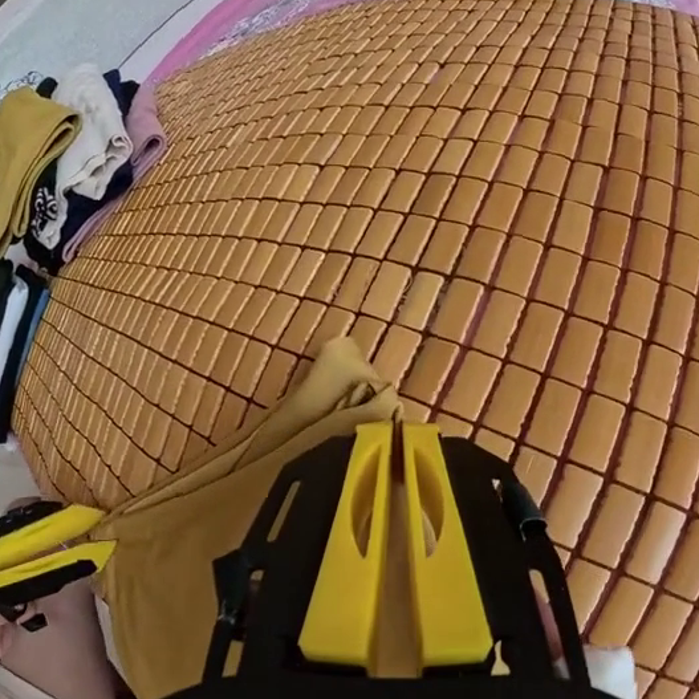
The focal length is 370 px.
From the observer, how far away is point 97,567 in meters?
0.254

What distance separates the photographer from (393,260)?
232 millimetres

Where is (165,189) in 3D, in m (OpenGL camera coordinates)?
(-0.233, 0.208, -0.433)

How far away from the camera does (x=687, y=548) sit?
108 millimetres

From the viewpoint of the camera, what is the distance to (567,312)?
0.176 metres

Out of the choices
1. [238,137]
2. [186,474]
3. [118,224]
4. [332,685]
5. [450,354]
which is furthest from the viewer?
[118,224]

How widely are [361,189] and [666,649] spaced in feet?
1.094

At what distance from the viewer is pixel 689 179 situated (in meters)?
0.167

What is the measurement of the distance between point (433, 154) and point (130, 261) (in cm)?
35.0

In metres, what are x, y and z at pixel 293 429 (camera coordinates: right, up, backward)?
(-0.033, -0.045, -0.212)

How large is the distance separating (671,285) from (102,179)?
0.616 metres

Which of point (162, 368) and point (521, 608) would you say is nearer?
point (521, 608)

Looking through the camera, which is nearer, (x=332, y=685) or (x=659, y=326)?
(x=332, y=685)

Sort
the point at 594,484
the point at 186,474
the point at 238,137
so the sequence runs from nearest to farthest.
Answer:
the point at 594,484 → the point at 186,474 → the point at 238,137

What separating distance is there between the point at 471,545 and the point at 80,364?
473 mm

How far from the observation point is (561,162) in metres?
0.208

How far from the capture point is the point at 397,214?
244mm

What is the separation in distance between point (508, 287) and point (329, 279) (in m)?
0.113

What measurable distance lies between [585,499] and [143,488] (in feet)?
1.008

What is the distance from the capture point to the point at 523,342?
0.180m

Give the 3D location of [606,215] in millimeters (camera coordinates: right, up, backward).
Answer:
(147, 86, -183)

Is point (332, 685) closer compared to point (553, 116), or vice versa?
point (332, 685)

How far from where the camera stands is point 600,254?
17.8 cm
